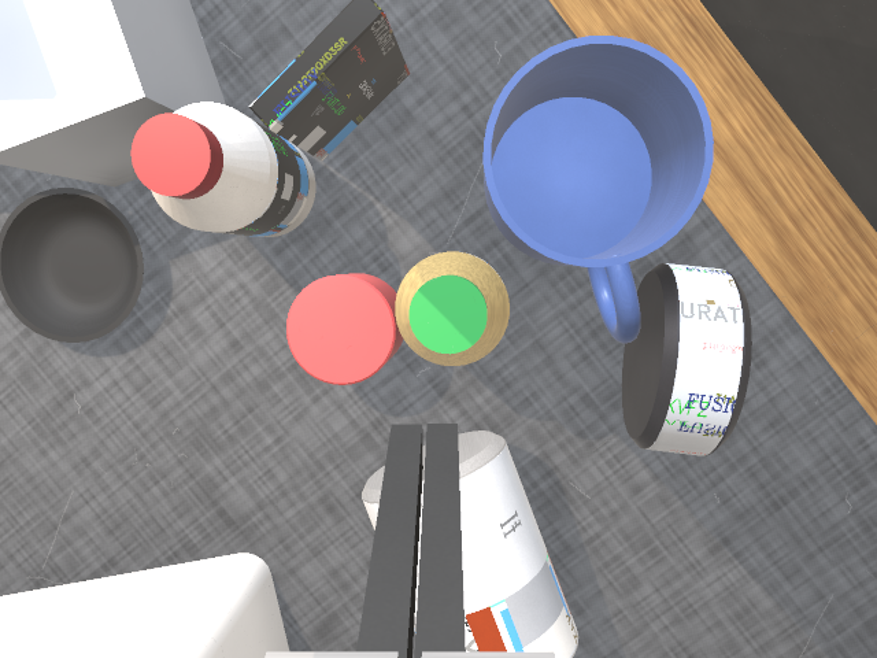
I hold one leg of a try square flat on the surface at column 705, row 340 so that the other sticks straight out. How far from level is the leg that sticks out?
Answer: Around 73°
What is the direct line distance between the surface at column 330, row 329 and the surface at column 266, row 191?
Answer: Around 7.1 centimetres
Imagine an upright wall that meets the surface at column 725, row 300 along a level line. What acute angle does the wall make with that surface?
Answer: Around 46°
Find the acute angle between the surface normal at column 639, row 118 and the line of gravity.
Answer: Around 90°
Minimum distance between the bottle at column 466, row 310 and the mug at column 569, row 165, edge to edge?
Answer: Around 1.5 centimetres
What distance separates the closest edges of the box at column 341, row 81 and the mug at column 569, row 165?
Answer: Around 5.4 centimetres
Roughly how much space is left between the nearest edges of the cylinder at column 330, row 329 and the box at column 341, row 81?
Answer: Around 6.0 centimetres
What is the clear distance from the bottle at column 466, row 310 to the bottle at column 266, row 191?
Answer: Around 6.6 centimetres
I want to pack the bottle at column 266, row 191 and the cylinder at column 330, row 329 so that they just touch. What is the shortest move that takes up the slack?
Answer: Around 3.3 centimetres
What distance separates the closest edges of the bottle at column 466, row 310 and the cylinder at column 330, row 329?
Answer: Around 0.4 centimetres
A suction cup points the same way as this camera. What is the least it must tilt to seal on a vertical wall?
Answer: Around 83°
